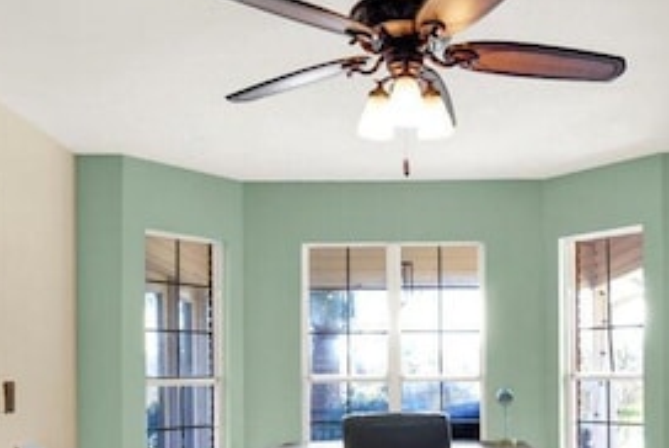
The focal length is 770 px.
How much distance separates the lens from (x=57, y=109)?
12.7 ft

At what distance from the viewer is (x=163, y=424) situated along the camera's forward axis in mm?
4707

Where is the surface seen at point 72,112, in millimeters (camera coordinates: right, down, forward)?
(-1233, -505, 3905)

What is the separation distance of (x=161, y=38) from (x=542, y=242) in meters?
2.92

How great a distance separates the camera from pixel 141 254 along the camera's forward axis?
4.66 meters

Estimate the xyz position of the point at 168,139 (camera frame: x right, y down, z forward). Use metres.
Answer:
(-0.87, -0.43, 4.31)

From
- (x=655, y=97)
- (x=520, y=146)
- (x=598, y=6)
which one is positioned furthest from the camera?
(x=520, y=146)

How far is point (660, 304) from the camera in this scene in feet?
14.2

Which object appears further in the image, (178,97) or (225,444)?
(225,444)

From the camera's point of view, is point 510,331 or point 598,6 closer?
point 598,6

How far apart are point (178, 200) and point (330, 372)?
1.47 meters

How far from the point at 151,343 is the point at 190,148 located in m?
1.21

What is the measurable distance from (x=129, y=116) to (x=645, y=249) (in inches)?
117

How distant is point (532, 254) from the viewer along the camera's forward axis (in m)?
5.00

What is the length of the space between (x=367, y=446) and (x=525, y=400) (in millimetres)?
1560

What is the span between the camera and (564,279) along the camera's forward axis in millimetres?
4914

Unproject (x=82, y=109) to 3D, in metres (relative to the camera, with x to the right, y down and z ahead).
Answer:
(-1.18, -0.51, 3.87)

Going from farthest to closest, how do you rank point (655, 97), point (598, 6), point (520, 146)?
point (520, 146) → point (655, 97) → point (598, 6)

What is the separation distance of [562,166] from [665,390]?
1.50 m

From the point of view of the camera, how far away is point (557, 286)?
16.0 feet

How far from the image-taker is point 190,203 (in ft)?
16.2

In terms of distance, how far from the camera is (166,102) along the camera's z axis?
3.73 metres

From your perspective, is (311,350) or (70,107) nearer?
(70,107)
